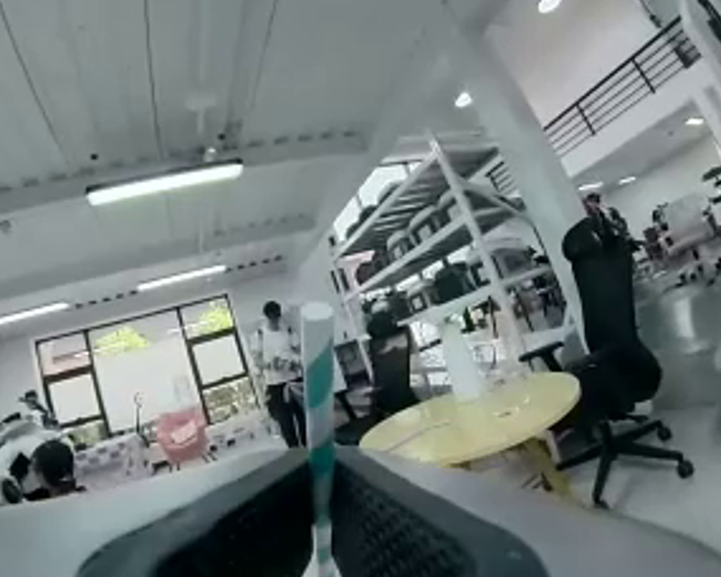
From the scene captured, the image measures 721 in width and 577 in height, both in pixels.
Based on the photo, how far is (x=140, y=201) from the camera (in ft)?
10.893

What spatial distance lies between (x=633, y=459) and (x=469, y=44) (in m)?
2.607

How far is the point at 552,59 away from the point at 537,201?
7038mm

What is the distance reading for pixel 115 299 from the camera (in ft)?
14.490

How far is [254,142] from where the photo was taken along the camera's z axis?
10.418 feet

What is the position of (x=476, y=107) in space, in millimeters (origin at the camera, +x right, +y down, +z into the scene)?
(794, -1194, 2352)

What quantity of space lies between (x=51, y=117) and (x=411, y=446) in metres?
2.784

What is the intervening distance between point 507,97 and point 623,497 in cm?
224.3

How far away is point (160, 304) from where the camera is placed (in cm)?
461.4

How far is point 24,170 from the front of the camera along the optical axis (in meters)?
2.186

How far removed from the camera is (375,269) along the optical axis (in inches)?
133.53

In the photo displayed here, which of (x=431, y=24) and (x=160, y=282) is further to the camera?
(x=160, y=282)

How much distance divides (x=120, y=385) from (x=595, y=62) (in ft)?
33.432

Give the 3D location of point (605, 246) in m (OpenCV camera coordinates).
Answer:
(1.087, -0.171, 1.548)

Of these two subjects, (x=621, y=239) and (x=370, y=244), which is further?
(x=370, y=244)

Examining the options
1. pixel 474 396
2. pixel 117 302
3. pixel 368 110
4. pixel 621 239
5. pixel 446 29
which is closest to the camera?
pixel 474 396

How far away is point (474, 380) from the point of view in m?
1.124

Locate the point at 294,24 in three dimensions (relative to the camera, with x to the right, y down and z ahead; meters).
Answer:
(-0.388, -1.664, 2.057)

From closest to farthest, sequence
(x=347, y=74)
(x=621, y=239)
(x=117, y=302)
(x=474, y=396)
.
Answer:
(x=474, y=396), (x=621, y=239), (x=347, y=74), (x=117, y=302)

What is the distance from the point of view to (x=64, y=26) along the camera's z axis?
4.517ft

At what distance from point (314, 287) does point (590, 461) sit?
4085 mm

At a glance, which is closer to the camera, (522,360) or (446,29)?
(522,360)

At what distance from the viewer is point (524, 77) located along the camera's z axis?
713.9 centimetres
